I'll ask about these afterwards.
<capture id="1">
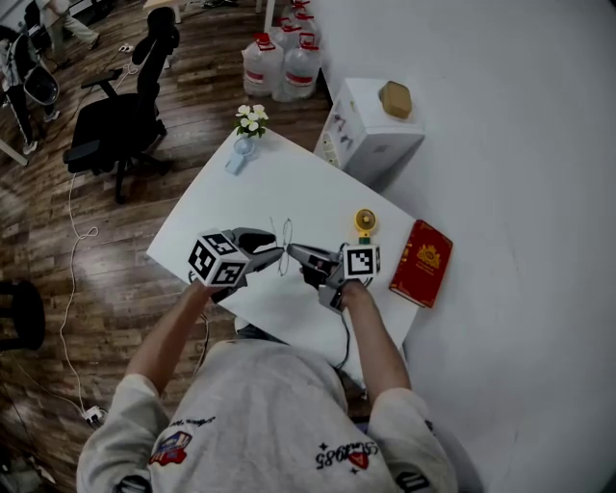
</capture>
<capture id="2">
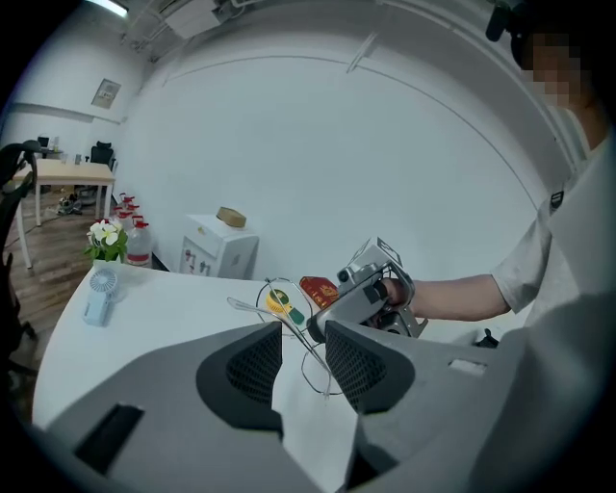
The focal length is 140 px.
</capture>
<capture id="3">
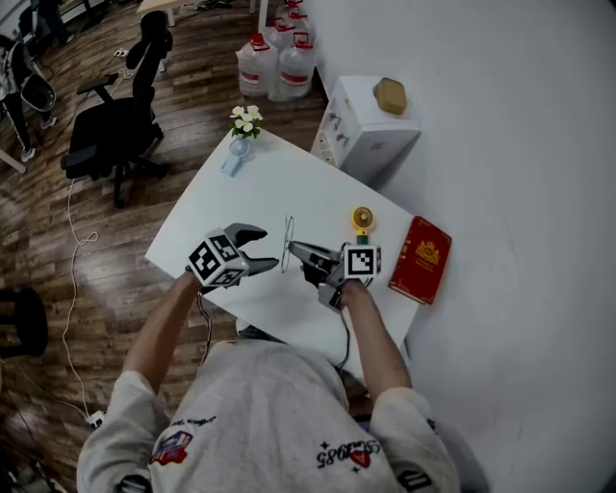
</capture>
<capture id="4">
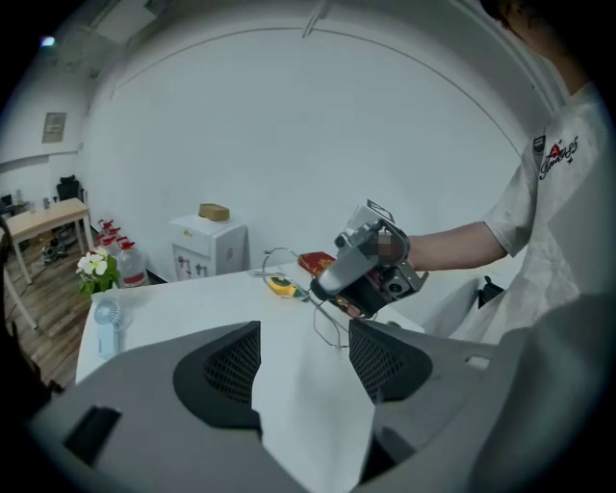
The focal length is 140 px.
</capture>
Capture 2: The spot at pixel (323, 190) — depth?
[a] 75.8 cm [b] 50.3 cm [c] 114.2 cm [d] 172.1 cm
a
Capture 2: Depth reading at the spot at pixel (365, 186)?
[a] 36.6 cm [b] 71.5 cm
b
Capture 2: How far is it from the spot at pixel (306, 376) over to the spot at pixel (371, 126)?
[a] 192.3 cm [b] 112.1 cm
b
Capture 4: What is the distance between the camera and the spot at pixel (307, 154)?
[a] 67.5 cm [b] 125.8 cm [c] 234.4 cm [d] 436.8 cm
a
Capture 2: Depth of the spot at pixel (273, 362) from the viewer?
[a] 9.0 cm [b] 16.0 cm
a
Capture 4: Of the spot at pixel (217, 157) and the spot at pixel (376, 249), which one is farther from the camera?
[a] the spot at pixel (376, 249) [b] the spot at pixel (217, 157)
b
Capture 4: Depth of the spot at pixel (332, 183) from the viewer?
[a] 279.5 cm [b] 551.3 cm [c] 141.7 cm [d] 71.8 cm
d
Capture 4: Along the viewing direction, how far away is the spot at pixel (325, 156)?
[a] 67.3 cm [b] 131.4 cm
a
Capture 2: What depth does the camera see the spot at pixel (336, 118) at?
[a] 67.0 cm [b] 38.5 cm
a
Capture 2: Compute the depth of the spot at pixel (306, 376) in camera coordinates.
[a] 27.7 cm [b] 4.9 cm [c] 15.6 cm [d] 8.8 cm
a
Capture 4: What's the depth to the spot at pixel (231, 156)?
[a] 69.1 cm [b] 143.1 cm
a
